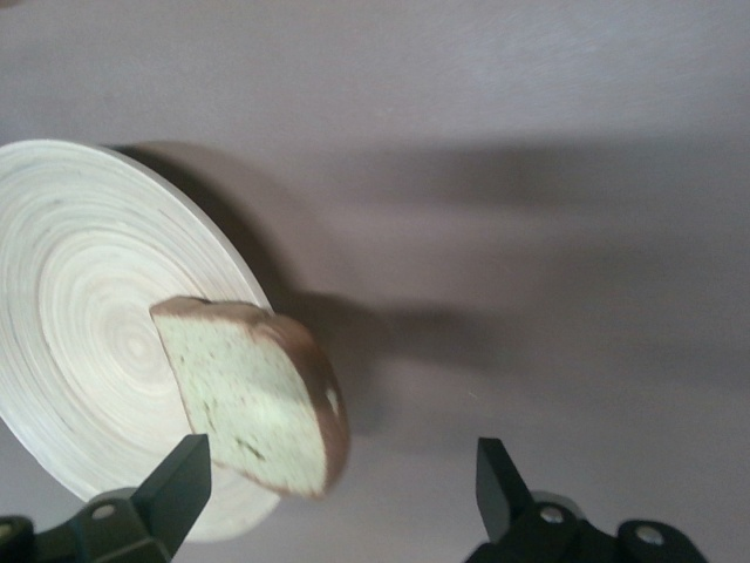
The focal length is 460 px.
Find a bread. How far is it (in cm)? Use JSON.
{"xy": [256, 381], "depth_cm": 24.0}
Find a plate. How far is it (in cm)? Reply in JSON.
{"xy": [102, 239], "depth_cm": 30.7}
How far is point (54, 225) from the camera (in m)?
0.311
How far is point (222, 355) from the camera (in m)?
0.252
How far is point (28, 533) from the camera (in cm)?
10.1
